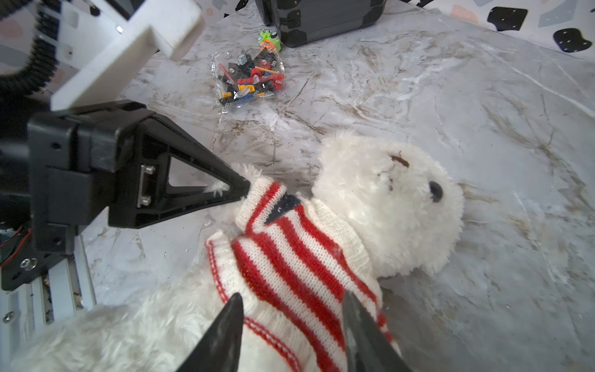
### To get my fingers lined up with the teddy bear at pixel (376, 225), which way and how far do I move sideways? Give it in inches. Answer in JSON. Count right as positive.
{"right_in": 2.4}

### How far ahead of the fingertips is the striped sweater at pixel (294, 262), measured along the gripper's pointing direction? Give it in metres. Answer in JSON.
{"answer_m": 0.038}

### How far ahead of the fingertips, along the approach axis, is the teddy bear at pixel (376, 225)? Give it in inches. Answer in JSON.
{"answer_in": 2.2}

